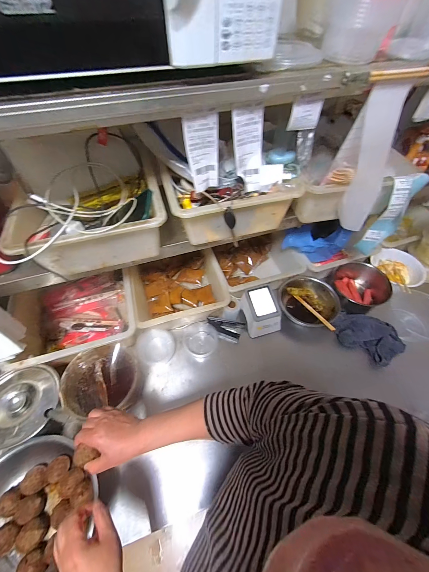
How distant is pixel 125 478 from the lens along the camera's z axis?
1.742 feet

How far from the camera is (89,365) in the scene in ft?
2.039

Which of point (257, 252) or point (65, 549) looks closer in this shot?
point (65, 549)

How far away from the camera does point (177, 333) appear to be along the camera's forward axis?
714 mm

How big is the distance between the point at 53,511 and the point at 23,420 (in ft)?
0.628

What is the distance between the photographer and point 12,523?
460mm

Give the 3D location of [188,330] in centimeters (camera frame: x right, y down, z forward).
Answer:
(-7.8, 13.7, 71.9)

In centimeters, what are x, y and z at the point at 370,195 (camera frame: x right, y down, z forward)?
(34.3, -19.9, 51.7)

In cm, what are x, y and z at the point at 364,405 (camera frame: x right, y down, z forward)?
(15.0, 12.0, 23.7)

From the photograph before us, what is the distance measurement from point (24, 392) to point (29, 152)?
0.527 metres

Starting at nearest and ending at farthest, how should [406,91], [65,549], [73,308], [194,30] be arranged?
[194,30] → [65,549] → [406,91] → [73,308]

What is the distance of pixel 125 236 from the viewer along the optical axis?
0.459m

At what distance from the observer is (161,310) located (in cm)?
73.8

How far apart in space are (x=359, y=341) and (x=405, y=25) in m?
0.696

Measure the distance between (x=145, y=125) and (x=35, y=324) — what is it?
650mm

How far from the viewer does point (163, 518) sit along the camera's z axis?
20.46 inches

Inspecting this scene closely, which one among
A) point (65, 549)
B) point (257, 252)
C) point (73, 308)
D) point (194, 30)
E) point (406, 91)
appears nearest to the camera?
point (194, 30)

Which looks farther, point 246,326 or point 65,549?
point 246,326

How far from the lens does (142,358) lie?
67.7 cm

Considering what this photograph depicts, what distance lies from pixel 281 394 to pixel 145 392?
1.368 ft

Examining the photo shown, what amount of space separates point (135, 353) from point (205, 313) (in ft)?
0.765

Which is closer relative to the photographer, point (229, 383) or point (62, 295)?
point (229, 383)

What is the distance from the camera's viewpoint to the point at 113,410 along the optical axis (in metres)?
0.454
